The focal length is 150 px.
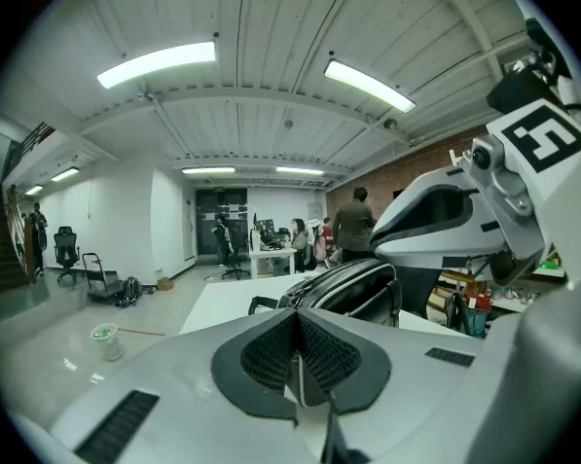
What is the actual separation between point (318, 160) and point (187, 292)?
420.3cm

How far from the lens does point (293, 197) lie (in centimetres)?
480.9

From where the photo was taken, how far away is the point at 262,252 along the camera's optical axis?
177.7cm

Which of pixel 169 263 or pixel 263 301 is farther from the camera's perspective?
pixel 169 263

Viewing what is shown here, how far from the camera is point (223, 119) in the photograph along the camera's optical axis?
1920 millimetres

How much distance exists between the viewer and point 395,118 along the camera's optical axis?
1.768m

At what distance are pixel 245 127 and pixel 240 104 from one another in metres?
0.556

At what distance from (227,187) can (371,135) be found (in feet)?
13.791

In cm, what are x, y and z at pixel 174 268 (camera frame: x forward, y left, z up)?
(287.6, 272.2, -84.7)

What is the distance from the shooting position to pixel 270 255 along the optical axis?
1.743 metres

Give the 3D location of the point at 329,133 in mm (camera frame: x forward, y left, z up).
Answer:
(2479, -736, 1891)

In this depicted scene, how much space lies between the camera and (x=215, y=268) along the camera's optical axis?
3.746 metres

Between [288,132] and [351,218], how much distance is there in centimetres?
202.6

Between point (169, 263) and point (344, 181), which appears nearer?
point (169, 263)

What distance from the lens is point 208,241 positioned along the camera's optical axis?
4.512m

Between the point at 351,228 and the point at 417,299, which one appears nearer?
the point at 417,299

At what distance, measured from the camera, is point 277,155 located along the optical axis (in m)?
3.306

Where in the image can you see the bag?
(348, 286)
